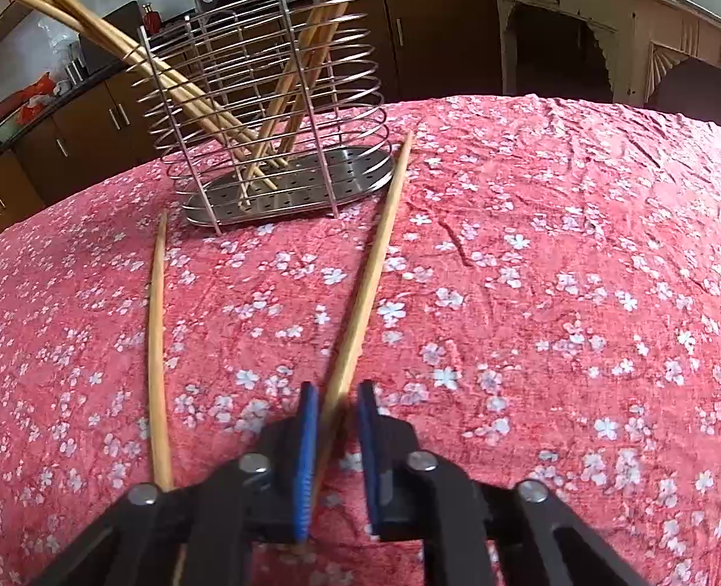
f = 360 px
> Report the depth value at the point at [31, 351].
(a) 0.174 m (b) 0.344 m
a
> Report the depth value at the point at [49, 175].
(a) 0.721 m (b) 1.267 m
b
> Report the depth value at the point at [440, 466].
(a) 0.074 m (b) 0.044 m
a
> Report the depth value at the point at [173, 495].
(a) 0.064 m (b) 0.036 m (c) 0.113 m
a
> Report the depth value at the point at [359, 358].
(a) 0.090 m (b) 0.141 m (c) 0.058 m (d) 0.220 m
b
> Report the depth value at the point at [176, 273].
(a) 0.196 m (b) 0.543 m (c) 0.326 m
a
